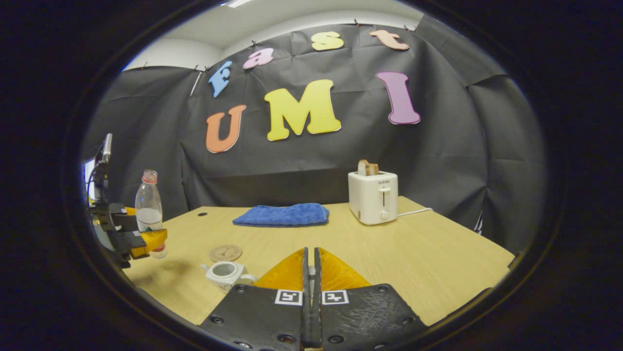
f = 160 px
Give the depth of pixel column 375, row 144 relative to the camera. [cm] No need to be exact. 58 centimetres
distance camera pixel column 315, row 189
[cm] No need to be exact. 67 centimetres
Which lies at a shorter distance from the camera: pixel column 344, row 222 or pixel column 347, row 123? pixel column 344, row 222
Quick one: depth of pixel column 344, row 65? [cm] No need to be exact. 56 centimetres
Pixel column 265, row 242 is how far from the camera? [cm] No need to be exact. 38 centimetres
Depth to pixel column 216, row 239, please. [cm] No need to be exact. 38 centimetres
